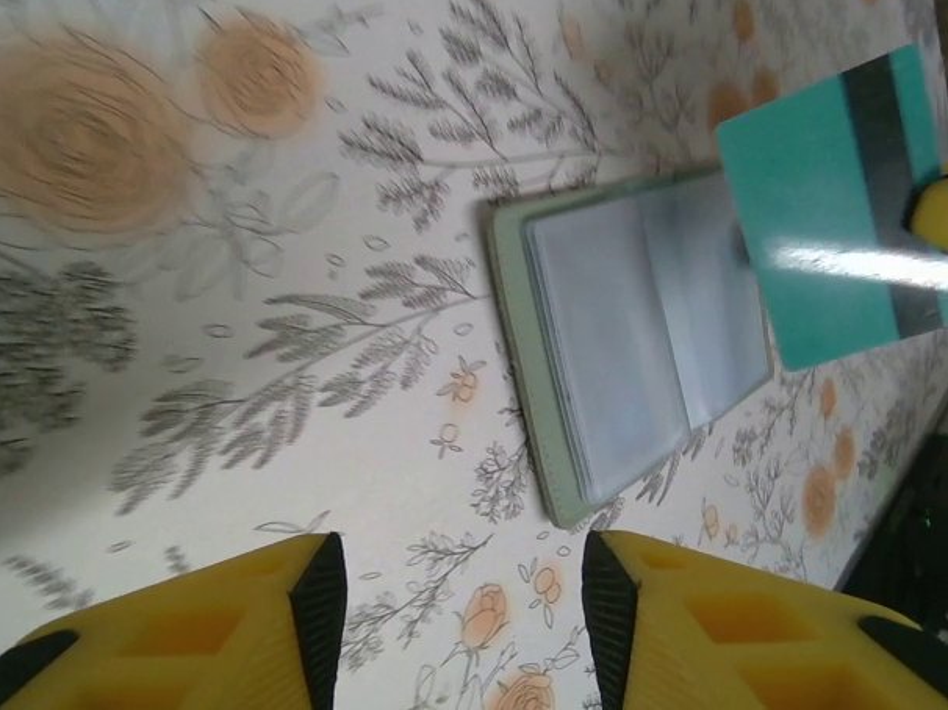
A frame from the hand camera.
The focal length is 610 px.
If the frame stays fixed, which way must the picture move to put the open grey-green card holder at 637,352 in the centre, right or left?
left
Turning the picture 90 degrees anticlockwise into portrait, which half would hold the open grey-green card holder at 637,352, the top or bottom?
top
